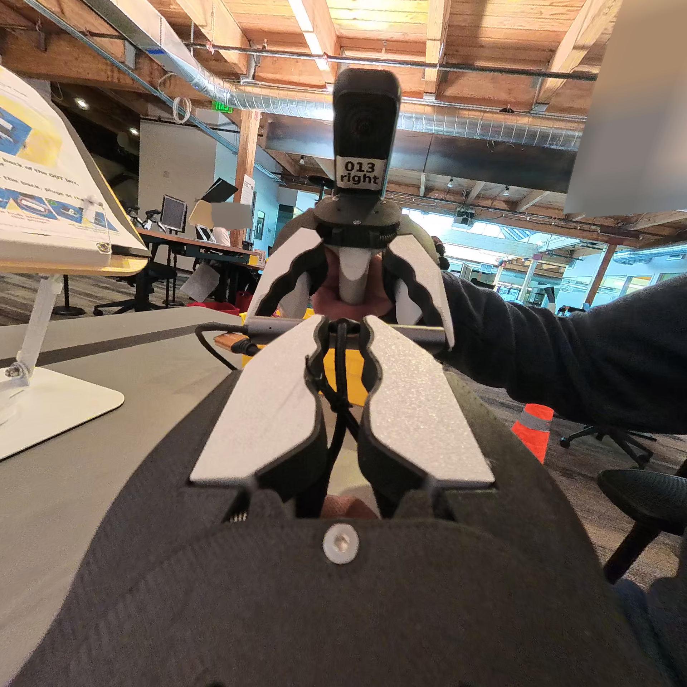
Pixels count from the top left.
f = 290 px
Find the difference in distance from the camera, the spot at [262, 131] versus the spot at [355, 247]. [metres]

4.424 m

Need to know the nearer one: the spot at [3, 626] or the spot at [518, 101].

the spot at [3, 626]

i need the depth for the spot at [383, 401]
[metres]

0.082 m

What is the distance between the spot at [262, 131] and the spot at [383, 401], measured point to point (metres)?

5.877 m

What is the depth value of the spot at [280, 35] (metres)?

3.533 m

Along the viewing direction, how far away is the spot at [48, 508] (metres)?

0.208 m

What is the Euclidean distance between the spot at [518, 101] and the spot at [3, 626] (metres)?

4.809 m

